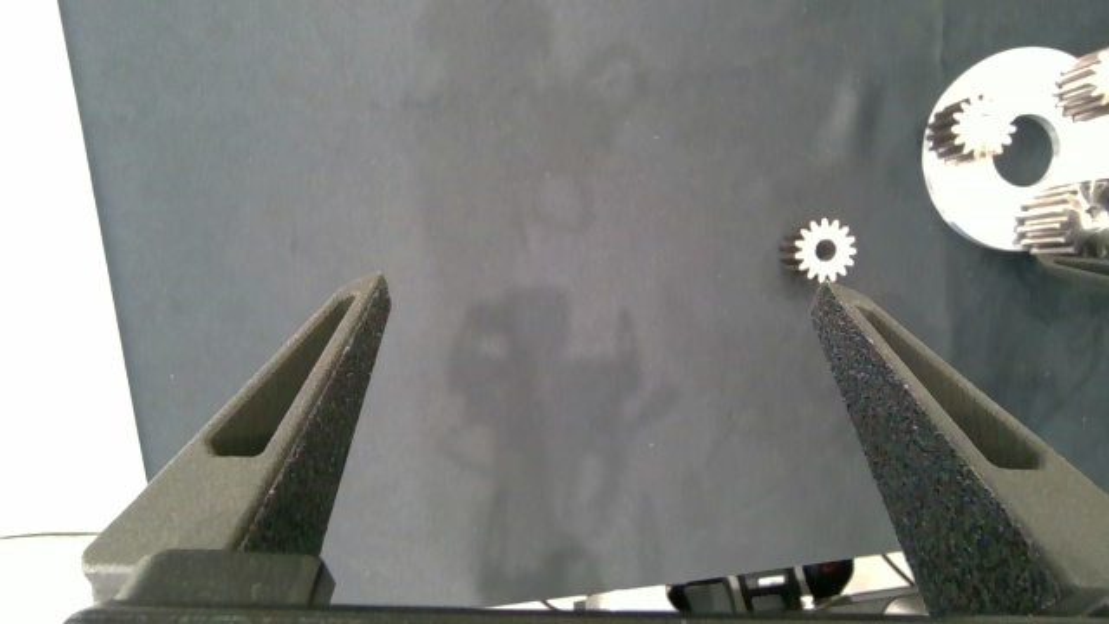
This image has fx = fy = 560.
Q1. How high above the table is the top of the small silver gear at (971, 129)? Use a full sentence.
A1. Measured up from the table, the highest point of the small silver gear at (971, 129) is at 2.1 cm.

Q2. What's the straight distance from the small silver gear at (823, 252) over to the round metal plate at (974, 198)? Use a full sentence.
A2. From the small silver gear at (823, 252) to the round metal plate at (974, 198) it is 12.1 cm.

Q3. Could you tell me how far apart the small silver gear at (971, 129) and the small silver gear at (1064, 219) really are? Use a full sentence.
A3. The small silver gear at (1064, 219) lies at a distance from the small silver gear at (971, 129) of about 8.5 cm.

